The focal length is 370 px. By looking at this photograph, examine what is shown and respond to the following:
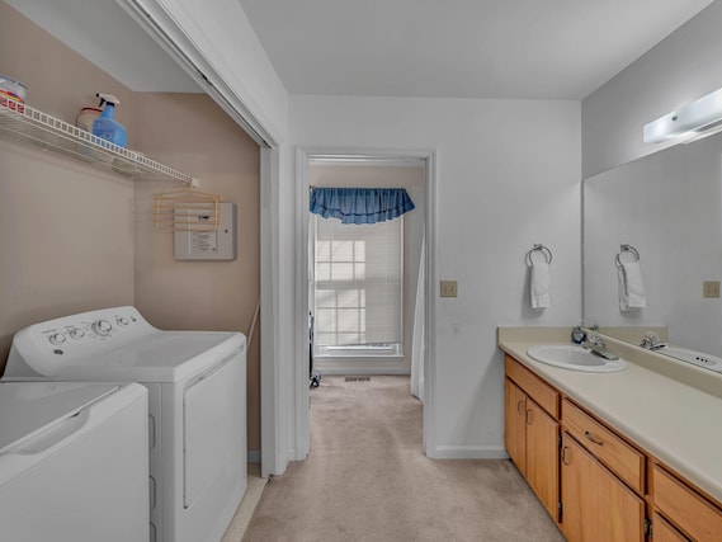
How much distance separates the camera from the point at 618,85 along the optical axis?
6.66 feet

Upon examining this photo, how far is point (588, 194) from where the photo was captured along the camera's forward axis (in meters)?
2.30

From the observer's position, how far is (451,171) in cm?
237

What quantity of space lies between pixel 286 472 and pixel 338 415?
0.81 metres

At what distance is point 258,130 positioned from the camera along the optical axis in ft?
6.28

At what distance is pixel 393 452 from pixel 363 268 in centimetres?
201

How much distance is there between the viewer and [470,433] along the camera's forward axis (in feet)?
7.87

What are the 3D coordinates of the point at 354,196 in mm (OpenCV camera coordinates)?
(-62, -786, 3838)

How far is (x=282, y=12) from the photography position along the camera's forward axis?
1.62 meters

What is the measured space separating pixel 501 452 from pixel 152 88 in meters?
3.18

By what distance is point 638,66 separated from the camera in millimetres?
1884

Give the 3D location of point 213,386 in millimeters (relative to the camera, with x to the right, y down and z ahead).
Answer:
(-652, 514, 1652)

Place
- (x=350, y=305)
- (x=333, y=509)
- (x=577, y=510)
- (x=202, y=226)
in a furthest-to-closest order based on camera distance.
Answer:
(x=350, y=305) → (x=202, y=226) → (x=333, y=509) → (x=577, y=510)

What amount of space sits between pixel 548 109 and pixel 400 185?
5.77ft

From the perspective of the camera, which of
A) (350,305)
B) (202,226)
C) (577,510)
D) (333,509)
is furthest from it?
(350,305)

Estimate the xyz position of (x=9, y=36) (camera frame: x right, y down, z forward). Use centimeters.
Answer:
(-144, -96, 156)

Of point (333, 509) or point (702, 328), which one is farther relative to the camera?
point (333, 509)

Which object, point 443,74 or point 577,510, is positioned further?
point 443,74

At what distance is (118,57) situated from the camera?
75.5 inches

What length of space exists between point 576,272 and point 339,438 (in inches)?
79.6

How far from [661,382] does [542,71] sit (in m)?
1.72

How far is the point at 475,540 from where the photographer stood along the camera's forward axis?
5.60 feet
